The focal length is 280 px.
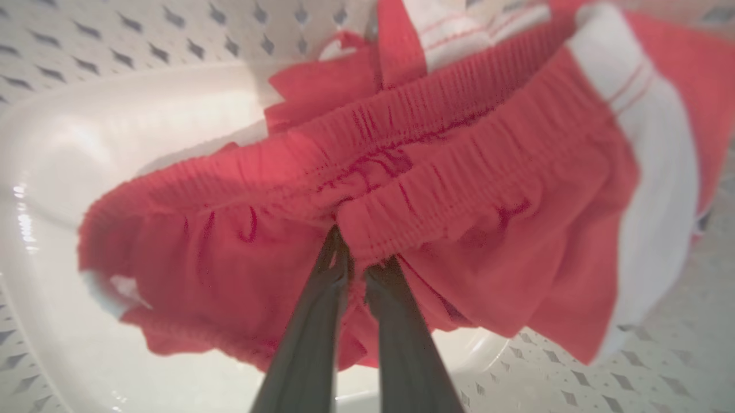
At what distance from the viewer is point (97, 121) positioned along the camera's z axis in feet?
0.38

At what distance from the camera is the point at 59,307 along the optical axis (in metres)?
0.14

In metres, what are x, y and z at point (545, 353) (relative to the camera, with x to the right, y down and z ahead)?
(0.130, 0.113, 0.200)

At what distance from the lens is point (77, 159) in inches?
5.01

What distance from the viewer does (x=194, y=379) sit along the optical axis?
0.16m

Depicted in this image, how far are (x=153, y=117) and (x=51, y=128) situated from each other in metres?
0.04

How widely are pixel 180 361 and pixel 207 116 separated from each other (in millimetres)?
138

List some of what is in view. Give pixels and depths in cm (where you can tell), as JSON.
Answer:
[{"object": "basket", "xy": [86, 144], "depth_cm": 12.5}, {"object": "clothes", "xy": [459, 189]}]

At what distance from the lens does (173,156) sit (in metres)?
0.14

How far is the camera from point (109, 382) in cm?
15.3

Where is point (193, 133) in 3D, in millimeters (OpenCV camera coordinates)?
(-80, -30, 131)

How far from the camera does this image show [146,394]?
15.7 cm

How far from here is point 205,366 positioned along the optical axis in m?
0.16
